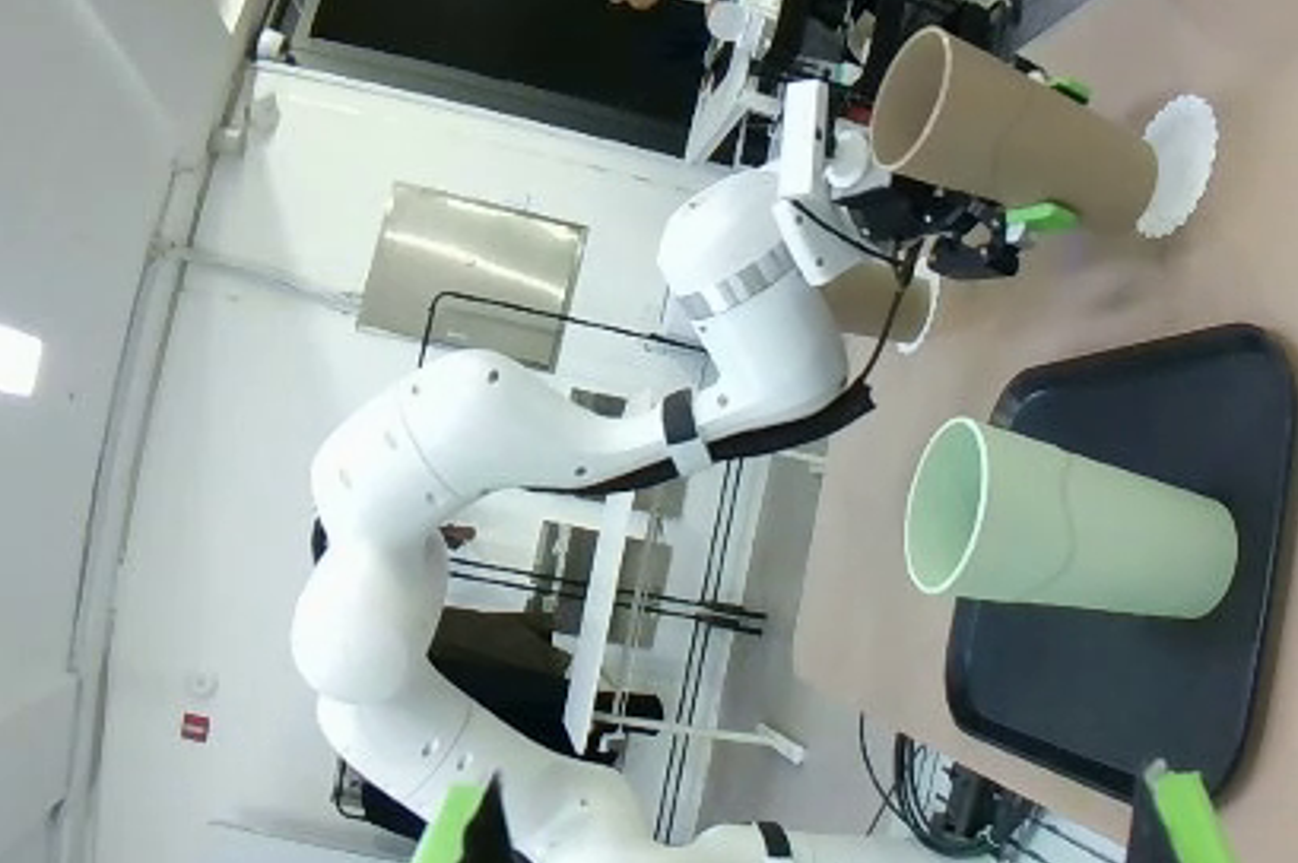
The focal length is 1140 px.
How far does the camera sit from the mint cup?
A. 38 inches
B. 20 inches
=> B.
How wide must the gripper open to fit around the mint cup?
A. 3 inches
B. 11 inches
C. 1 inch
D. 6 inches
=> A.
